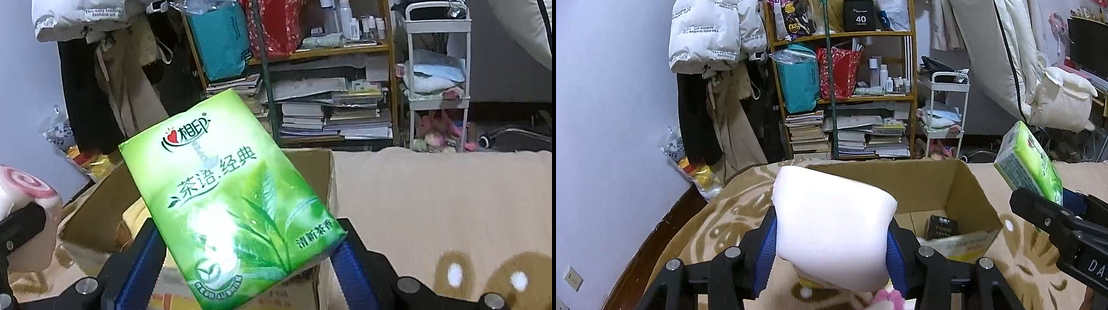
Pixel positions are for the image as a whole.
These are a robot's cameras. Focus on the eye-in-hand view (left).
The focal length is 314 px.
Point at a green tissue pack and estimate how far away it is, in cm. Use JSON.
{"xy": [231, 208], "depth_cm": 10.3}
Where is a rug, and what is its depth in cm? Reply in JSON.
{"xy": [503, 238], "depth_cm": 24.6}
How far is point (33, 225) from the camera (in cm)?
14.7
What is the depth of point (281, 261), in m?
0.094
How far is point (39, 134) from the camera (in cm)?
106.5
